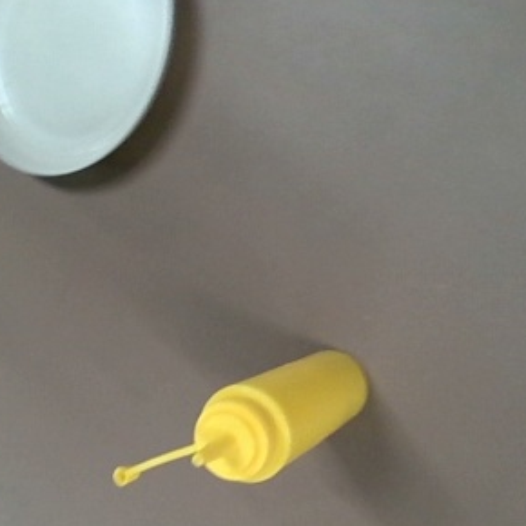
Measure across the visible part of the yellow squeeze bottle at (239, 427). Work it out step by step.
Actual size ~ 4.6 cm
Edge pixels: (215, 393), (273, 474)
Size in pixels = sqrt((273 - 215)**2 + (474 - 393)**2) = 100 px
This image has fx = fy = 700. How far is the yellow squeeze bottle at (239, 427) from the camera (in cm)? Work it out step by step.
Distance from the camera = focal length * actual size / size in pixels = 700 * 4.6 / 100 = 32.2 cm
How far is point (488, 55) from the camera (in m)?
0.38
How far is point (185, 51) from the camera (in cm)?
47.4
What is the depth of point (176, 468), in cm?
51.7
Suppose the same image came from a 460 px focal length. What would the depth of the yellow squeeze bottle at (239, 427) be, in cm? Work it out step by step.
Distance from the camera = focal length * actual size / size in pixels = 460 * 4.6 / 100 = 21.2 cm
